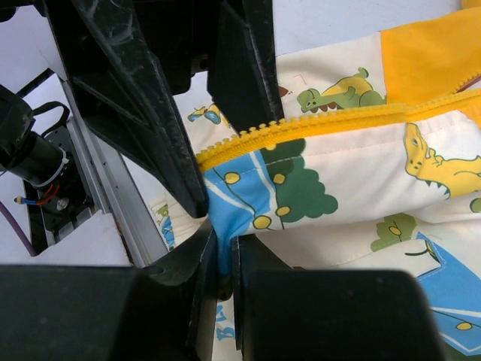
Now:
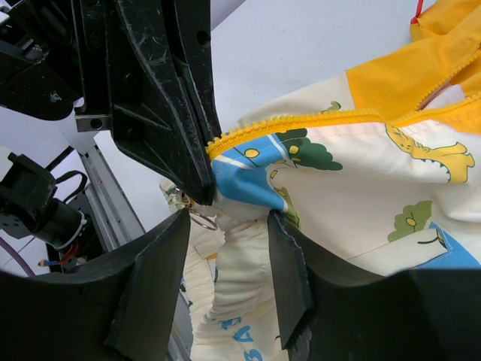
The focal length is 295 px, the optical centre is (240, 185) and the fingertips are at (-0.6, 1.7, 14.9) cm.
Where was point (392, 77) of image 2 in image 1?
[433, 48]
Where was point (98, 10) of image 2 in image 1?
out of view
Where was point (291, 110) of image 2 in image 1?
[312, 71]
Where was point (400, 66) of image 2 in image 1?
[446, 36]
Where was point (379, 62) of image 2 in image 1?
[421, 27]
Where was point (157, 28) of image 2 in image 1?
out of view
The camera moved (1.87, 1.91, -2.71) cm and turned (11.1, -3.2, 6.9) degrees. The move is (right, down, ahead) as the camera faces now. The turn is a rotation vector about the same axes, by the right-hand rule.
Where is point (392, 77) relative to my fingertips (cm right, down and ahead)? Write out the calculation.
Match in image 1: (433, 48)
Lens distortion: small
Without the rotation = (433, 48) rotated by (-11.1, 3.2, -6.9) degrees = (428, 87)
Shift in x = 428 - 392 = 36 px
Pixels from centre = 428 - 240 = 188 px
Depth = (focal length * move right - pixels from centre * move ahead) / shift = (295 * 1.87 - 188 * (-2.71)) / 36 = (551.65 - (-509.48)) / 36 = 1061.13 / 36 = 29.5 cm
Right of the camera ≈ 15.4 cm
Down from the camera ≈ -10.9 cm
Offset = (right, down, depth) - fingertips = (15.4, -10.9, 29.5) - (-0.6, 1.7, 14.9) = (16.0, -12.6, 14.6) cm
Is that point where the fingertips would close? no
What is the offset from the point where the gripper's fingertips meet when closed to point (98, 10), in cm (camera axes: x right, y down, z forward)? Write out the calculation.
Match in image 1: out of view, so can't triangulate
Estimated depth ≈ 14.1 cm
Right of the camera = (x - centre x) * depth / focal length = (98 - 240) * 14.1 / 295 = -6.8 cm
Down from the camera = (y - centre y) * depth / focal length = (10 - 185) * 14.1 / 295 = -8.4 cm
Offset = (right, down, depth) - fingertips = (-6.8, -8.4, 14.1) - (-0.6, 1.7, 14.9) = (-6.2, -10.1, -0.8) cm
Is that point where the fingertips would close? no
